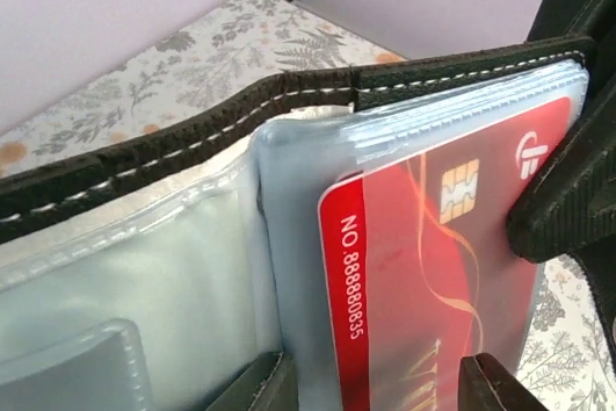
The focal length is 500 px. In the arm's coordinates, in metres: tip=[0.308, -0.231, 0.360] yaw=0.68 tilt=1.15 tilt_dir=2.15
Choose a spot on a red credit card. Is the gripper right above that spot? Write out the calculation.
Red credit card: pixel (433, 258)
Spot straight below the gripper: (379, 380)
Offset right in the image ≈ 0.006 m
Offset up in the image ≈ 0.016 m
Image right, in the arm's axes = (cos(yaw), sin(yaw)) = (cos(0.68), sin(0.68)) = (0.778, 0.629)
Image up, in the arm's axes = (-sin(yaw), cos(yaw)) = (-0.629, 0.778)
Move = offset right * image right + offset up * image up = 0.006 * (0.778, 0.629) + 0.016 * (-0.629, 0.778) = (-0.005, 0.016) m
Target = tip + move = (0.308, -0.231) + (-0.005, 0.016) = (0.303, -0.215) m
Length of the move = sqrt((-0.005)^2 + 0.016^2) = 0.017 m
Lined up (within 0.02 m)? 0.017 < 0.02, so yes
